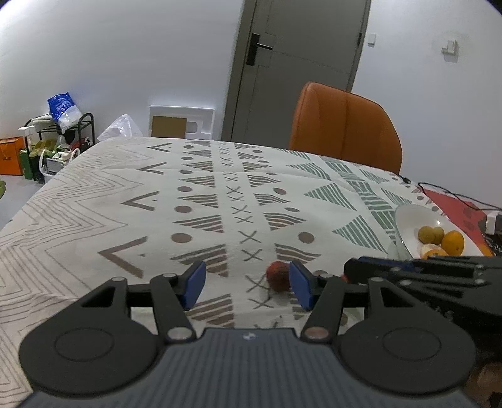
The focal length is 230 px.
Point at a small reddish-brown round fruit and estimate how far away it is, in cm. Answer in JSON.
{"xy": [278, 276], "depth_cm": 18.0}
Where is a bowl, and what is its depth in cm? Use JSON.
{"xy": [411, 219], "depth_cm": 28.0}
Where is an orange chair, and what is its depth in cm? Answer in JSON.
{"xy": [345, 125], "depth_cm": 72.8}
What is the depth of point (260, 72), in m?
1.395
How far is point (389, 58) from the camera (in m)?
1.049
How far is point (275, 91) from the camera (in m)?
1.486
